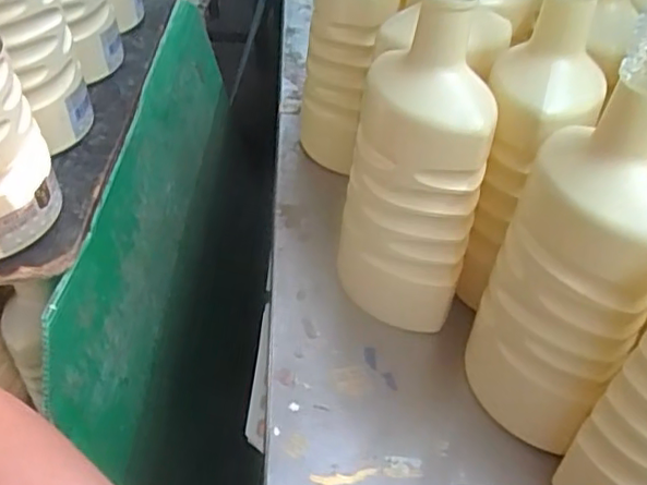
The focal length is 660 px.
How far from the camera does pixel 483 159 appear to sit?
1.243 ft

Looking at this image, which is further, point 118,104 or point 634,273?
point 118,104

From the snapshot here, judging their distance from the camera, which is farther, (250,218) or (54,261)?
(250,218)

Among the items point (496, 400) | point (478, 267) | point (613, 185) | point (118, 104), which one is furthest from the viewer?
point (118, 104)

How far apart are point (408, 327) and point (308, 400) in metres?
0.09

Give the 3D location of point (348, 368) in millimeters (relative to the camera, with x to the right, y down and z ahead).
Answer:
(17, 85, 449)

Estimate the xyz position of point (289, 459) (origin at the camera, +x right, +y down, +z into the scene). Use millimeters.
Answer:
(-20, 130, 400)

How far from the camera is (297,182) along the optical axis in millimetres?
591

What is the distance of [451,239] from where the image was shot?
41.6 centimetres

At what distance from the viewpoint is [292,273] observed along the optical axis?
0.51 metres

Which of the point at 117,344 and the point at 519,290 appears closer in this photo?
the point at 519,290

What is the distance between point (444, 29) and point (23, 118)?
0.30 meters

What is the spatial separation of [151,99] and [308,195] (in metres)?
0.22

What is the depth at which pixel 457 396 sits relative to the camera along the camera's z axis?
1.435 feet

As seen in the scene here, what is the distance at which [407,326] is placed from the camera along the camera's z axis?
47.4 cm

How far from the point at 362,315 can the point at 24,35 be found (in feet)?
1.11

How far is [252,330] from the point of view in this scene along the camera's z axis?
772 millimetres

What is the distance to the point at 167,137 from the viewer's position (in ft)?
2.31

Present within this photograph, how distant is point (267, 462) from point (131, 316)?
10.30 inches

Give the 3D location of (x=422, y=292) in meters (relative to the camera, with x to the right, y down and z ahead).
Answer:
(0.066, 0.034, 0.450)

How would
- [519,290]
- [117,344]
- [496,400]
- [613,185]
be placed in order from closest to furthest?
[613,185] → [519,290] → [496,400] → [117,344]

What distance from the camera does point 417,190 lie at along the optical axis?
397 millimetres

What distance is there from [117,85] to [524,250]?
0.46m
